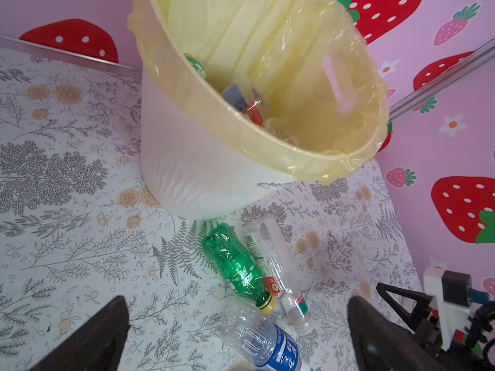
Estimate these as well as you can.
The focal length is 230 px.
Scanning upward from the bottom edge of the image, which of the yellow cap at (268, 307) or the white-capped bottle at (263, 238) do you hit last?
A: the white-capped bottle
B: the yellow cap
A
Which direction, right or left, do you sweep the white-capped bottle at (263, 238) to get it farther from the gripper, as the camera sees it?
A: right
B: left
A
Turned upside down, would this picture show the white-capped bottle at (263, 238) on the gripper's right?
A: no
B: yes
A
